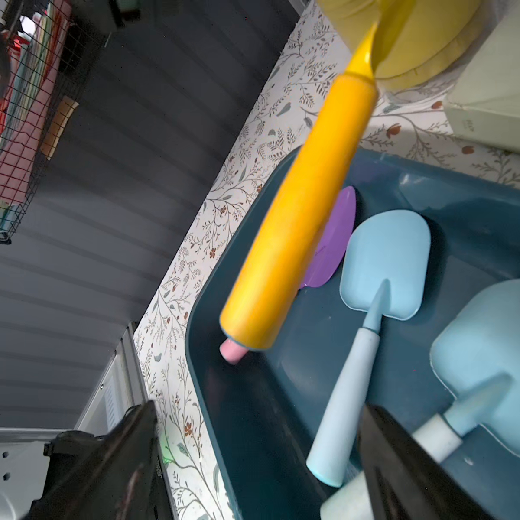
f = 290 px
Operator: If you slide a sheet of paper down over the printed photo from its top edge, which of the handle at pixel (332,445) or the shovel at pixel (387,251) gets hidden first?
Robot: The shovel.
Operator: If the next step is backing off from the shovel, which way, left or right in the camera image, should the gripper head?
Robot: Left.
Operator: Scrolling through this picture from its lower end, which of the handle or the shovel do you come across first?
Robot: The handle.
